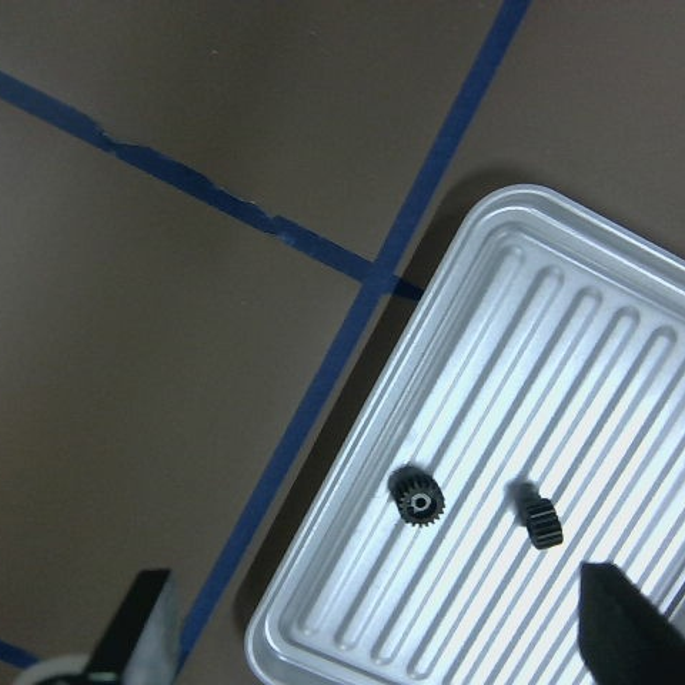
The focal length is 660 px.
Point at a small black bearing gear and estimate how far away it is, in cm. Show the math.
Location: (417, 495)
Edge pixels: (405, 466), (429, 523)
Apparent size = √((429 − 405)² + (523 − 466)²) = 62 px
Actual size ≈ 2.7 cm
Distance = focal length × actual size / apparent size = 660 × 2.7 / 62 = 28.7 cm
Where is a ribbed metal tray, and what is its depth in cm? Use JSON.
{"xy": [570, 360], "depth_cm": 29.5}
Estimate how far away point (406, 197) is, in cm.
27.9
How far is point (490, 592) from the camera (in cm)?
31.5
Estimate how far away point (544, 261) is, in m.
0.285
